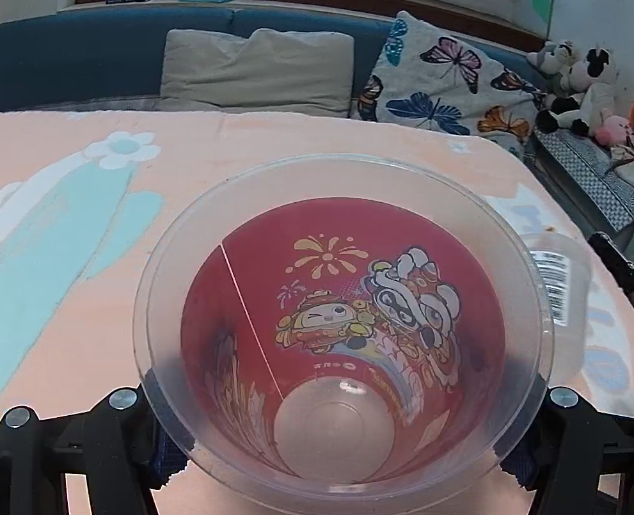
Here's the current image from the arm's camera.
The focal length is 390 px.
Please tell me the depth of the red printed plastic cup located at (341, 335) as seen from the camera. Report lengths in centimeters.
14 cm
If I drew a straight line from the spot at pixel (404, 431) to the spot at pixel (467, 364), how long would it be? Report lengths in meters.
0.06 m
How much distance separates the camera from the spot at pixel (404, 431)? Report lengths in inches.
6 in
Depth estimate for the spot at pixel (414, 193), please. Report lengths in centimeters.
11 cm
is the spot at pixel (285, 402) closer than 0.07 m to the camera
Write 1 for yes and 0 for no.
0
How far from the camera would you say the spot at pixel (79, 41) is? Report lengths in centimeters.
99 cm
